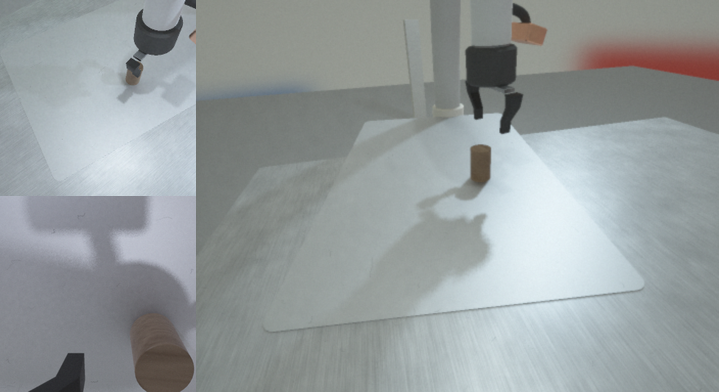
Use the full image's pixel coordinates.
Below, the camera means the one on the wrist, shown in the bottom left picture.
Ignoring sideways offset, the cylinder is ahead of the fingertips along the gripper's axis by 3 centimetres.
